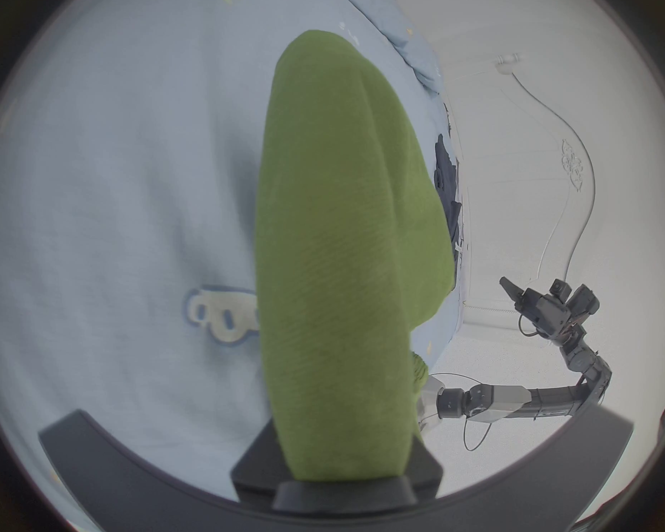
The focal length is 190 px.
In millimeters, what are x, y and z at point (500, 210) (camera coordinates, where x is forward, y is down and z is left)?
(581, -229, -691)

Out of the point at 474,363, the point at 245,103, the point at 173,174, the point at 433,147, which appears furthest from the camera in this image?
the point at 474,363

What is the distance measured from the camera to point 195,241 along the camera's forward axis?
0.086m

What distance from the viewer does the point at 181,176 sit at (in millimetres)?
76

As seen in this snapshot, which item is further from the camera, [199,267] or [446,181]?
[446,181]

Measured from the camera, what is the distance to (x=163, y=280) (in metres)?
0.074

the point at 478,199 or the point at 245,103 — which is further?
the point at 478,199

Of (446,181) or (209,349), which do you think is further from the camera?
(446,181)

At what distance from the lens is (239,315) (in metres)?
0.105

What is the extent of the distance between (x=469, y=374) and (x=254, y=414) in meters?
0.863

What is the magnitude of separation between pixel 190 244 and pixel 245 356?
0.251 feet

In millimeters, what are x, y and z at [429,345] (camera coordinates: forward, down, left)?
(413, 202, -245)

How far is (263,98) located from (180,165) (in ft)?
0.264

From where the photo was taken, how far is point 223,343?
9.7 cm

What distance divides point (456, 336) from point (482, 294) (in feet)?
0.696

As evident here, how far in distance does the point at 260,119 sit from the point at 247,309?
12.9 cm

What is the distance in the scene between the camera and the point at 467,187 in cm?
67.5

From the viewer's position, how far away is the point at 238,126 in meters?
0.094

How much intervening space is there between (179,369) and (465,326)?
0.928 metres

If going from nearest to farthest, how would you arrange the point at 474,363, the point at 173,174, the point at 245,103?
the point at 173,174, the point at 245,103, the point at 474,363

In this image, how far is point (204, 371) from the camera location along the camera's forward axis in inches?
3.47

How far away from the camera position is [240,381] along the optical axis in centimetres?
10.4

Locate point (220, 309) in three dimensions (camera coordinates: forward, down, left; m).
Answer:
(0.097, 0.026, 0.065)
